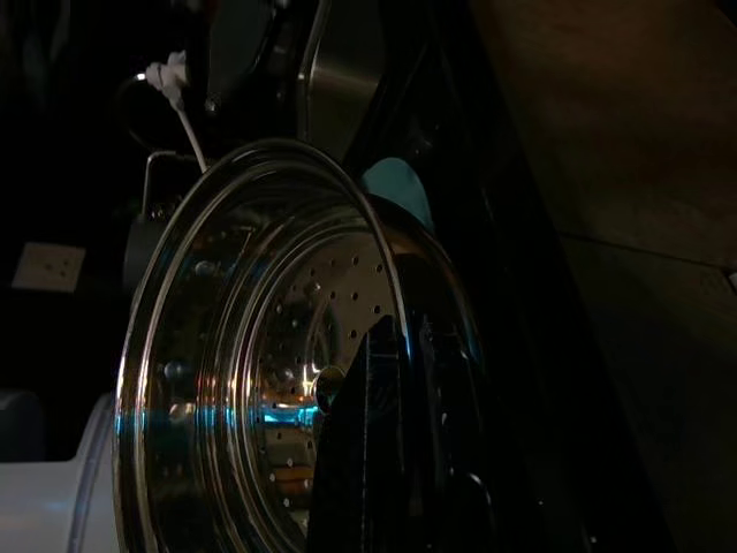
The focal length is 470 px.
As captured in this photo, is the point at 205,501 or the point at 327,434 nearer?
the point at 327,434

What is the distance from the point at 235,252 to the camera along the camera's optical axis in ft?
0.675

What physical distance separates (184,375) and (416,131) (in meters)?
0.247

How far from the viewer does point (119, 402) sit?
7.82 inches

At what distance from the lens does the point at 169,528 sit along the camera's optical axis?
18.8 cm

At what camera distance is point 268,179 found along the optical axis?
0.183 m

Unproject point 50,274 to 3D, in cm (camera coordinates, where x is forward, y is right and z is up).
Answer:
(64.9, -44.7, -0.1)

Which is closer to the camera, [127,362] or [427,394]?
[427,394]

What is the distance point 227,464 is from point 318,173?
131 mm

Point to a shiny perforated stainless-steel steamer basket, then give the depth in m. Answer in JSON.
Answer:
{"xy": [266, 381], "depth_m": 0.208}

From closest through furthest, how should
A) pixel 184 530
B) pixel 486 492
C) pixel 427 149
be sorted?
1. pixel 486 492
2. pixel 184 530
3. pixel 427 149

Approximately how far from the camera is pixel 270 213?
0.196 metres

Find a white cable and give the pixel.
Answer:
(194, 135)

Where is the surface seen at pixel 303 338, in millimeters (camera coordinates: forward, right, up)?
(202, -29, -27)

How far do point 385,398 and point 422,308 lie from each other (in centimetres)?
3.0

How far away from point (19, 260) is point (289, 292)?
62.6 centimetres

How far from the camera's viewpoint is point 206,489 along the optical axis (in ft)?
0.650

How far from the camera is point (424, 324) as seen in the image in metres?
0.097

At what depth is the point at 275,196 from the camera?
188 mm
